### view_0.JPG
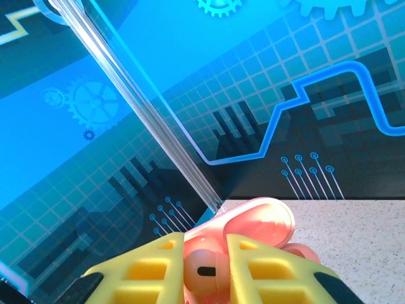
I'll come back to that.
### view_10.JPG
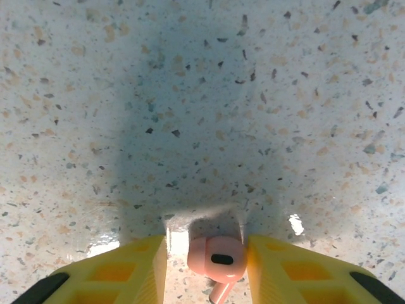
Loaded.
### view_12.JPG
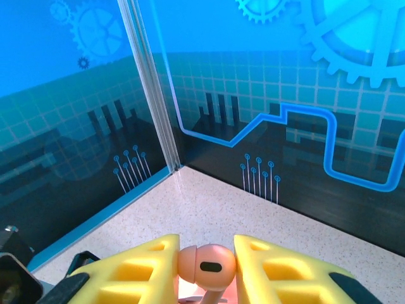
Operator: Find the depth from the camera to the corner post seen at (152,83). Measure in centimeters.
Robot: ~79.8 cm
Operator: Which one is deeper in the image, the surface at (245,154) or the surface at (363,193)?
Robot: The surface at (245,154)
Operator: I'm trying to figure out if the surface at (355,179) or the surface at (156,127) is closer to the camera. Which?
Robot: The surface at (355,179)
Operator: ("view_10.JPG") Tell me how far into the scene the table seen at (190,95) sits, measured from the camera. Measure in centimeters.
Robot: ~7.6 cm
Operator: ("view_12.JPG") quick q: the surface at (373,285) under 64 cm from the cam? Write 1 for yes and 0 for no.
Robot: 1
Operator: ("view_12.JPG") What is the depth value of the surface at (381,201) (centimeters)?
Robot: ~48.5 cm
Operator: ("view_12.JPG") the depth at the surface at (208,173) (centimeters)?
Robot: ~85.9 cm
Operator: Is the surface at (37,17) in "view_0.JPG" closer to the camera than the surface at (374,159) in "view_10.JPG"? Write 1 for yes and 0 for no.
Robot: 0
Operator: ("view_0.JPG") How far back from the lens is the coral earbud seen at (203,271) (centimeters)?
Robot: ~8.1 cm
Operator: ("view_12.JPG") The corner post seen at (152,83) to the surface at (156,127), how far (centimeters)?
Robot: ~15.4 cm
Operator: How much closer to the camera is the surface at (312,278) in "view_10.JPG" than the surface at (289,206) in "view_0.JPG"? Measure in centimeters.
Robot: 56.3 cm
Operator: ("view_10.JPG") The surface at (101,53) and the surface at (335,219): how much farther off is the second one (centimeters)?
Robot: ~2.1 cm
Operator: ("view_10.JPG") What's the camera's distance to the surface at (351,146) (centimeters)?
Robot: ~8.4 cm
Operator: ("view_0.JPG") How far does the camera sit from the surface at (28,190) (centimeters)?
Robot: ~56.3 cm
